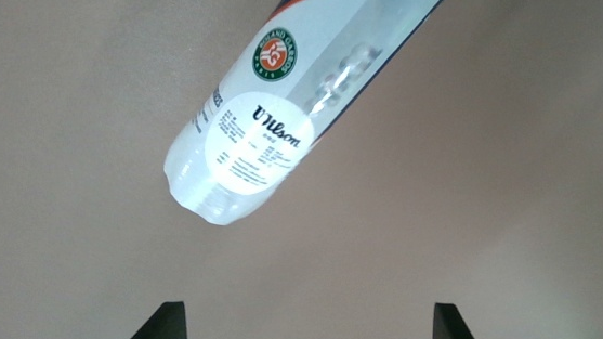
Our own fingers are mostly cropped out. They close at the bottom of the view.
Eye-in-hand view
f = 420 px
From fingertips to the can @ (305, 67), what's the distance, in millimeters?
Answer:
137
